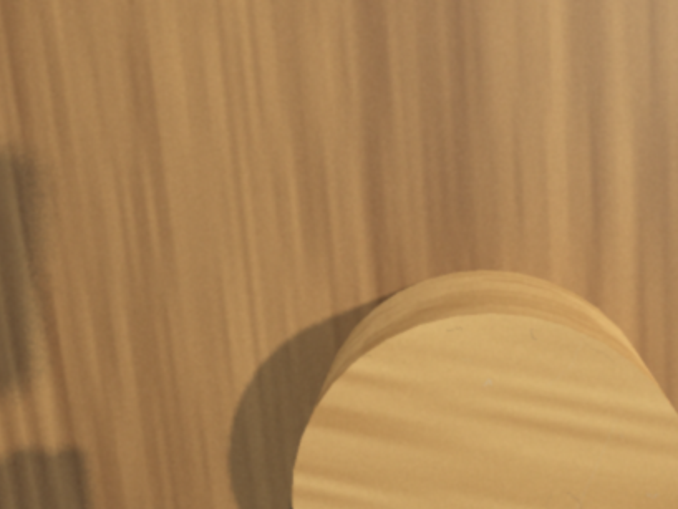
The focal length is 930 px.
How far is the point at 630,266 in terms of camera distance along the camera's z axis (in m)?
0.156

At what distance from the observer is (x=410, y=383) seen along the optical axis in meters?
0.133

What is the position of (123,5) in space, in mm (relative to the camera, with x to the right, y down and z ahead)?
(-36, -42, 157)

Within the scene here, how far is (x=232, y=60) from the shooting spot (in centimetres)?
15.7

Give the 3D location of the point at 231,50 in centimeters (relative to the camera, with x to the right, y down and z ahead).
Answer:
(-1.8, -3.4, 15.7)

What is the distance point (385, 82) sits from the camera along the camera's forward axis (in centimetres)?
15.5

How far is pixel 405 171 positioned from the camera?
15.7 cm

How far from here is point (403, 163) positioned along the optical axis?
157 mm

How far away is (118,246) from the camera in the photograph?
0.166 meters

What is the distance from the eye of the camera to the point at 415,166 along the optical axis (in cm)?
15.7

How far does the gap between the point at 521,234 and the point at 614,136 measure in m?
0.021

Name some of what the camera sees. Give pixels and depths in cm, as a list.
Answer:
- cylinder [496,481]: 13.5 cm
